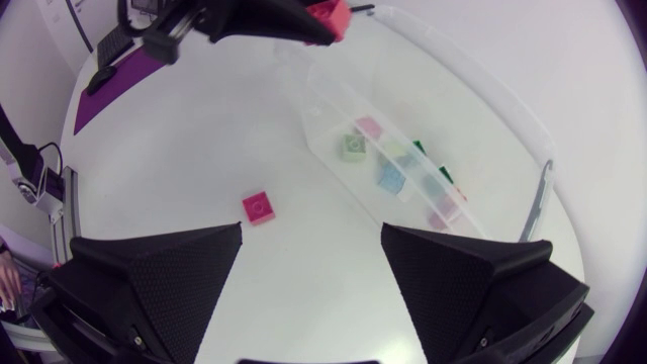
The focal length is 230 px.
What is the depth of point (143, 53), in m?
0.49
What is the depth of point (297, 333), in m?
0.22
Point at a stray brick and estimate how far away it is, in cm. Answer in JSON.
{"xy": [257, 206], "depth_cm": 27.6}
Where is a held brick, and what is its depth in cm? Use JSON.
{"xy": [329, 18], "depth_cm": 12.6}
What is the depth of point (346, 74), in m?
0.29
